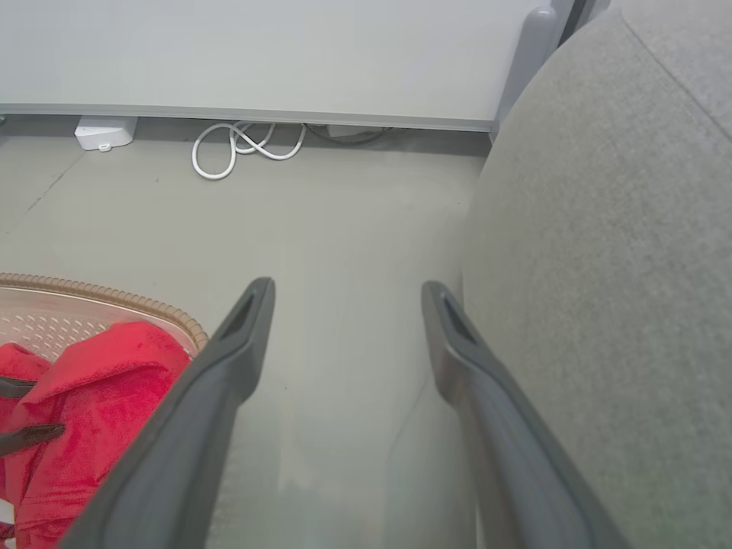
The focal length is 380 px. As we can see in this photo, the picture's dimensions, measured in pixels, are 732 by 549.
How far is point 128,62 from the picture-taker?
55.1 centimetres

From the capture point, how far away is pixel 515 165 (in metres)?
0.26

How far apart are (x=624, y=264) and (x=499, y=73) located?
1.637 ft

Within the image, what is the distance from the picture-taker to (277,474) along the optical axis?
0.36 m

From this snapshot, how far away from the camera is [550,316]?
7.04 inches

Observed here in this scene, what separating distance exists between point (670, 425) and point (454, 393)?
77 mm

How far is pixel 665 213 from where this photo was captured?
135 millimetres

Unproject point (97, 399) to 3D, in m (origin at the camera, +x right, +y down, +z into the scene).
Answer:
(-0.204, 0.096, 0.272)

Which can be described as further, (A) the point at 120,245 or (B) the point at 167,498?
(A) the point at 120,245

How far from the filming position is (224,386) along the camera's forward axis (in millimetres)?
73

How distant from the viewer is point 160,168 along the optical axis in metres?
0.63

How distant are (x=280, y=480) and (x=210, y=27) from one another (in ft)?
1.92

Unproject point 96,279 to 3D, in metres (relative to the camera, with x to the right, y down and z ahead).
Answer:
(-0.369, 0.007, 0.490)

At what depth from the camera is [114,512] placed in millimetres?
51

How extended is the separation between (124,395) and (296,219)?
350 mm

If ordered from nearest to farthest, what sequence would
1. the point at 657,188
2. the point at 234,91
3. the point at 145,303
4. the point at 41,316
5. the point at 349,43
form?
the point at 657,188
the point at 145,303
the point at 41,316
the point at 349,43
the point at 234,91

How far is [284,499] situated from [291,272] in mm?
270

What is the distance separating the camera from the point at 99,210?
569mm

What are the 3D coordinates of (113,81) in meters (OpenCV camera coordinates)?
(-0.410, -0.314, 0.576)

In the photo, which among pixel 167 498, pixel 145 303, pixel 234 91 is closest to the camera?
pixel 167 498

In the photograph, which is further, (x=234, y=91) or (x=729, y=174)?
(x=234, y=91)

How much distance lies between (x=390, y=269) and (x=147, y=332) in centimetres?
31.3
